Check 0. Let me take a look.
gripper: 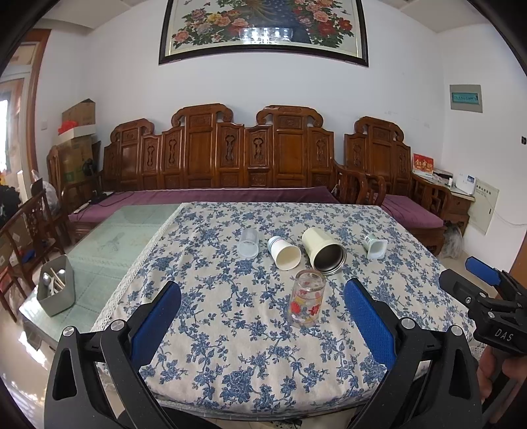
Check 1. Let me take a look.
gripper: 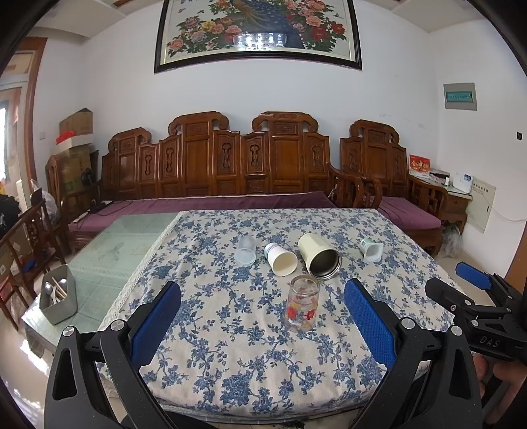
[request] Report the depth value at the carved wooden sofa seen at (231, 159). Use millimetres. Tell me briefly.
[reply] 1509mm.
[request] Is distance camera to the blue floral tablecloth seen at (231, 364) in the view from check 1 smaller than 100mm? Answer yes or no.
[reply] no
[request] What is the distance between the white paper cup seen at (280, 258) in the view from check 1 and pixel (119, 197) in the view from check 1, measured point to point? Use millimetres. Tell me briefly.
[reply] Looks like 1770mm.
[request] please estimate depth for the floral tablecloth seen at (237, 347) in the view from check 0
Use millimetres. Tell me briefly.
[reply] Estimated at 311mm.
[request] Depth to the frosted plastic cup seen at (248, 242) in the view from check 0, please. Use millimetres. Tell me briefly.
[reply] 543mm from the camera.
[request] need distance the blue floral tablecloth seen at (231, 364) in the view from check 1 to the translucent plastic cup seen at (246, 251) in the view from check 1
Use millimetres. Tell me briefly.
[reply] About 305mm, straight-line.
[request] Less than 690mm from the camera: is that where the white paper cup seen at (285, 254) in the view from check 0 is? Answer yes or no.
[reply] yes
